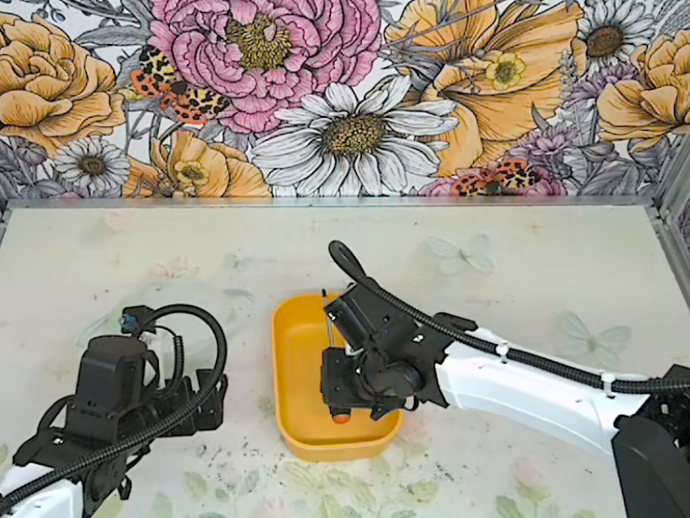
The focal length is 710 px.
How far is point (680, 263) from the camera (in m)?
1.21
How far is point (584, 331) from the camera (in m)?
1.07
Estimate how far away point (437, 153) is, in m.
1.21
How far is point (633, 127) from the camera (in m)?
1.17
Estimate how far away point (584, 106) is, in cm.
113.4
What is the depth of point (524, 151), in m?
1.21
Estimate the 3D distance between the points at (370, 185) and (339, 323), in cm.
56.7
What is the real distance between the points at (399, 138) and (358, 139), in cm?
6.8
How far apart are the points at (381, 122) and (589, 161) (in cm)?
37.7
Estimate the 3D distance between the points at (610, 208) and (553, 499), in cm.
57.9
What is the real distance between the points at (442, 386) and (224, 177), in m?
0.71
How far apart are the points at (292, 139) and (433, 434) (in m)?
0.53
